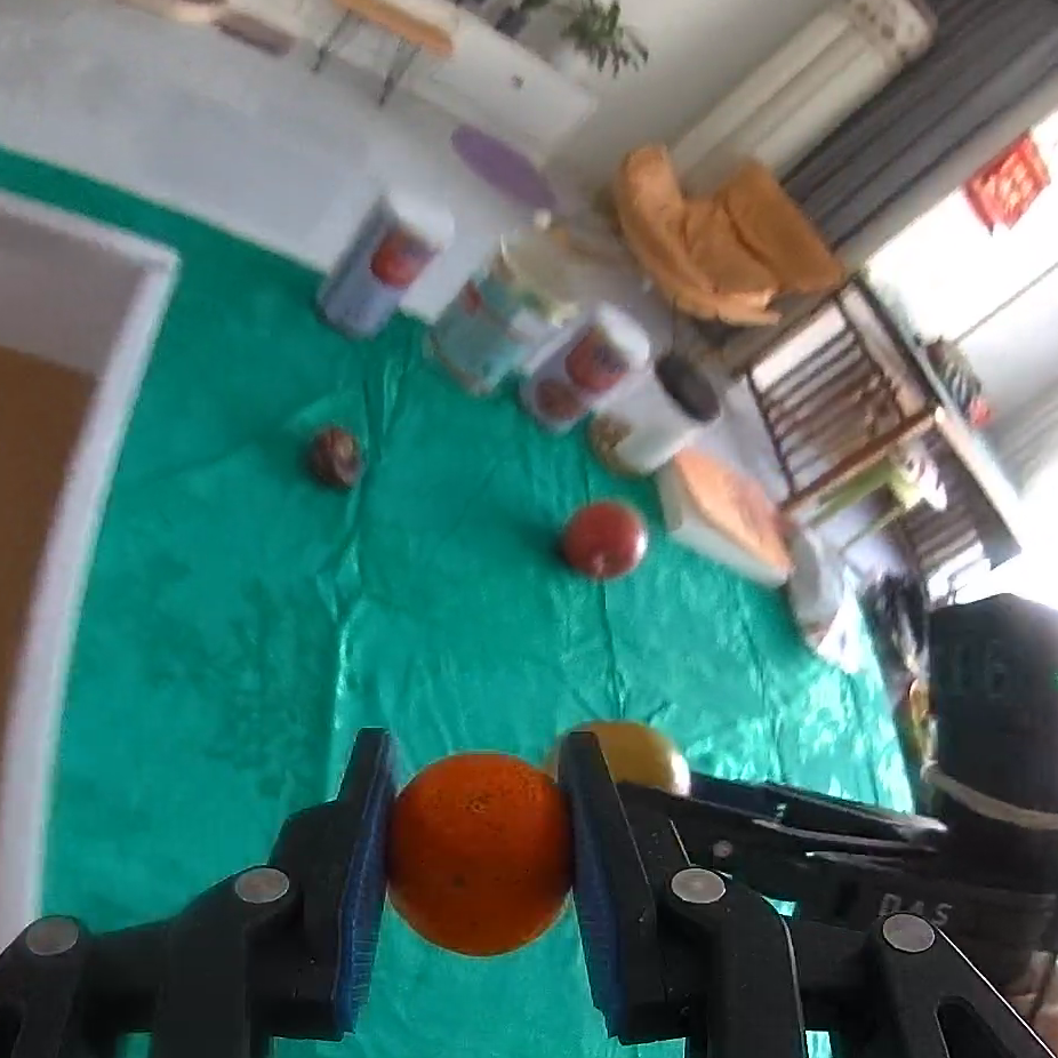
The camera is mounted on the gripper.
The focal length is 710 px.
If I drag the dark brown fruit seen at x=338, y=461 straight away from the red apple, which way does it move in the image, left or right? left
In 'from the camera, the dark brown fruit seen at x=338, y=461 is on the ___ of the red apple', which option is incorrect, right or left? right
